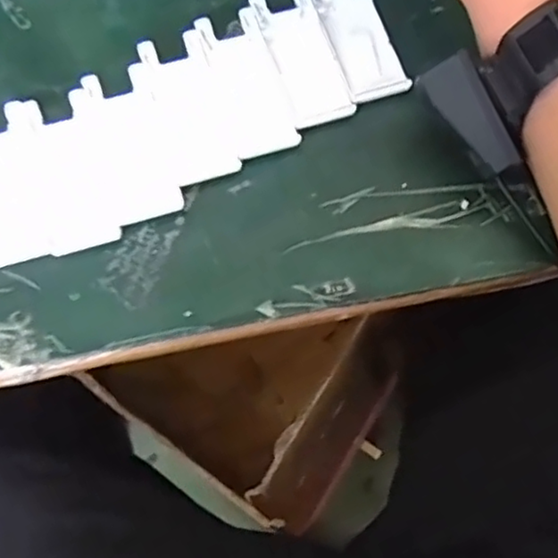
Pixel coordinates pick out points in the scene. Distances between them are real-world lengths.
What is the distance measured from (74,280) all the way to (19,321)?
0.123 feet

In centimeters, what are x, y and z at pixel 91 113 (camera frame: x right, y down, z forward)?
(-11.4, -10.0, 41.5)

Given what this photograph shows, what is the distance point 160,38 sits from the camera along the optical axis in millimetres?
433

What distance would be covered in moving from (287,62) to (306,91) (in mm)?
26

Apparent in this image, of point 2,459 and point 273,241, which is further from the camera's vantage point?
point 2,459

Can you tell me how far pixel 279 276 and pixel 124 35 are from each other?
7.67 inches

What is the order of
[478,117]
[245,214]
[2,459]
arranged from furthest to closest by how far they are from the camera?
[2,459], [245,214], [478,117]

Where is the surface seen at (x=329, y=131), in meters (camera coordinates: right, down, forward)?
(0.033, -0.090, 0.406)

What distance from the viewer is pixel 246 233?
1.268ft

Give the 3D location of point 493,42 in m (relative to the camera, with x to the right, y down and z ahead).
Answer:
(0.116, -0.126, 0.349)

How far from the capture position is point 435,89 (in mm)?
358

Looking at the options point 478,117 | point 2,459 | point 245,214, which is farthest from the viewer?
point 2,459

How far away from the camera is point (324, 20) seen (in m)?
0.436

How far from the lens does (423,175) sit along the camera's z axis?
389 mm

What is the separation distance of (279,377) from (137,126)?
604 millimetres

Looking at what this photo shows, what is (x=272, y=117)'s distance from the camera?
410 millimetres

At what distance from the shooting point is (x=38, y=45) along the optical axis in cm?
44.0

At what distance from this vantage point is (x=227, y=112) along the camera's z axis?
41.3 centimetres

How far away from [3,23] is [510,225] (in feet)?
1.161

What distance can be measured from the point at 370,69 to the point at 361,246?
12.4 centimetres

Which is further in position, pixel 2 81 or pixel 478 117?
pixel 2 81

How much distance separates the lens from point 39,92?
0.420 m

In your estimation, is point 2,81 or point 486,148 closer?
point 486,148
